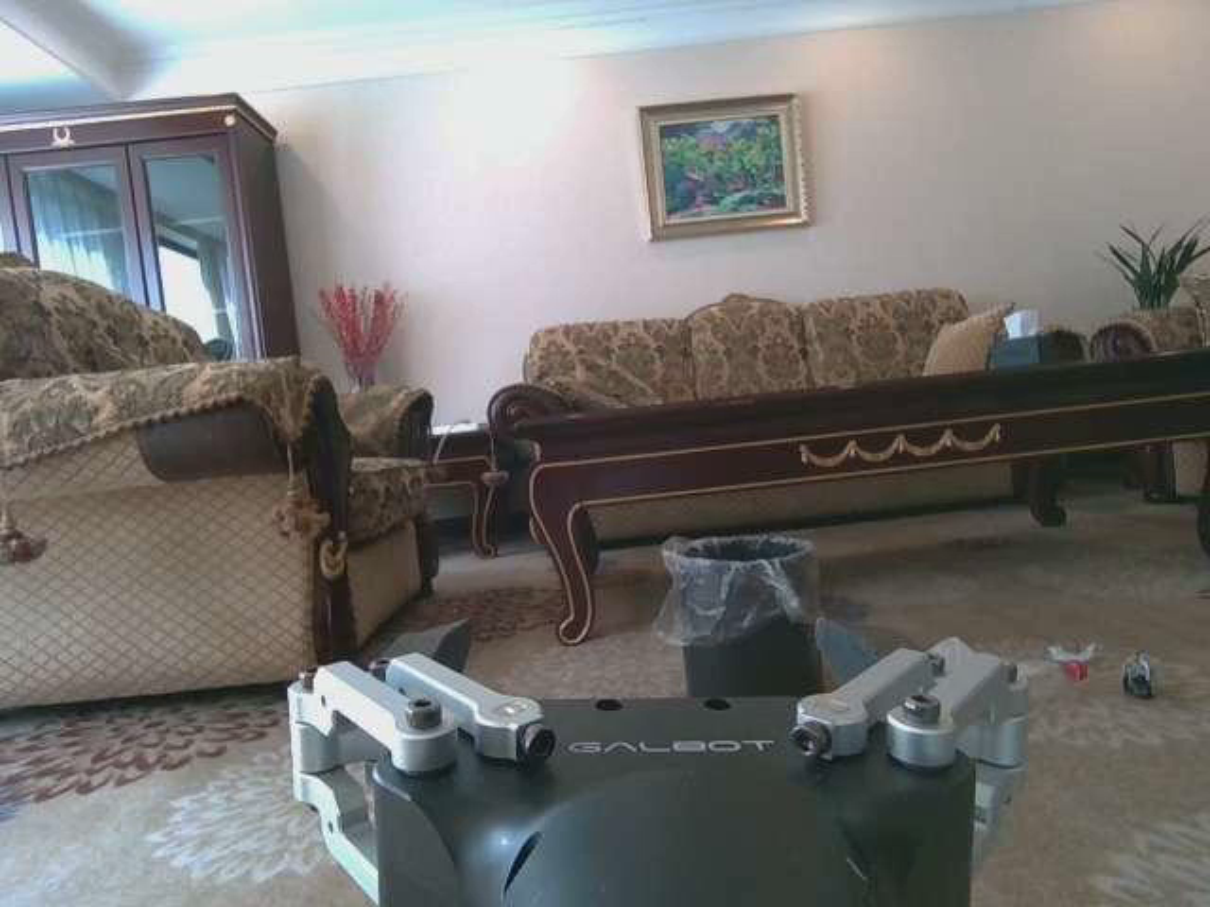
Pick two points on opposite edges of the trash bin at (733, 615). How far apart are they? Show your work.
Physical size ≈ 25.2 cm
Opposite edges: (656, 617), (817, 614)
Apparent size = √((817 − 656)² + (617 − 614)²) = 161 px
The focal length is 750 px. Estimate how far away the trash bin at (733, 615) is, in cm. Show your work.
Distance from the camera = focal length × physical size ÷ apparent size = 750 × 25.2 ÷ 161 = 117.4 cm
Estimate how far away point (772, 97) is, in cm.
366.2
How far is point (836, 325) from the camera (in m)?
3.429
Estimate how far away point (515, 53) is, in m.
3.659
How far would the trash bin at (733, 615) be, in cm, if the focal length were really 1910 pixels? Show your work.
Distance from the camera = focal length × physical size ÷ apparent size = 1910 × 25.2 ÷ 161 = 299.0 cm
